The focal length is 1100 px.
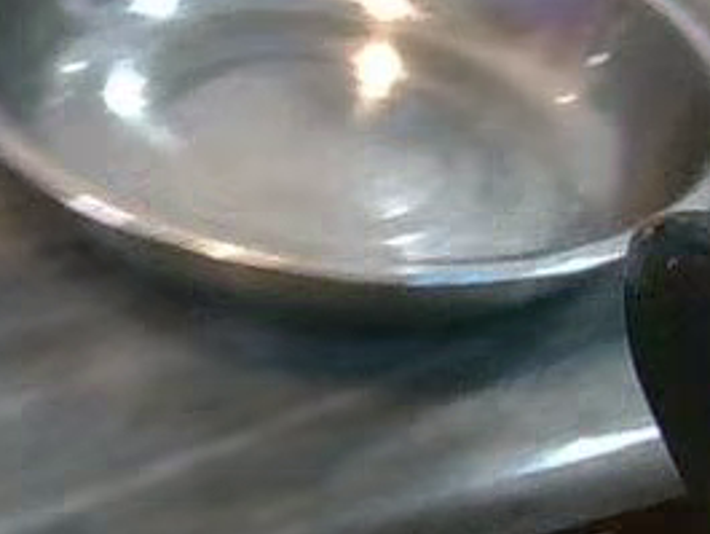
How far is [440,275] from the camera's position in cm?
16.6

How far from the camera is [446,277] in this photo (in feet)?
0.545

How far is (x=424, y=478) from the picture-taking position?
0.170m

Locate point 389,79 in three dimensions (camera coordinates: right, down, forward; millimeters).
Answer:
(8, -43, 250)

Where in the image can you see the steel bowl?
[341,76]

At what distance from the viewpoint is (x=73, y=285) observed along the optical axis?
18.5 cm

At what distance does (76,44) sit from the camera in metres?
0.220

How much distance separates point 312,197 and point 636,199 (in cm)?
6.3

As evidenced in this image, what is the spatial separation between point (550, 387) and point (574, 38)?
99 mm

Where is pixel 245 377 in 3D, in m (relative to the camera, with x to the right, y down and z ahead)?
(-0.018, 0.018, 0.177)

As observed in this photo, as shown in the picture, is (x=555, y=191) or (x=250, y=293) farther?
(x=555, y=191)

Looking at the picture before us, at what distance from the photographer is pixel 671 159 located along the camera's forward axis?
0.221 metres

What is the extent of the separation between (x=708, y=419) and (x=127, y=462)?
3.65 inches

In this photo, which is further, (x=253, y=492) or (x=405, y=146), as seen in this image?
(x=405, y=146)

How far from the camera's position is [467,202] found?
0.223m

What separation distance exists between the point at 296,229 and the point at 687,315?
12.1cm

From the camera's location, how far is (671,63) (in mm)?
238

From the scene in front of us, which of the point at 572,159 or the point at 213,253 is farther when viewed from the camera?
the point at 572,159
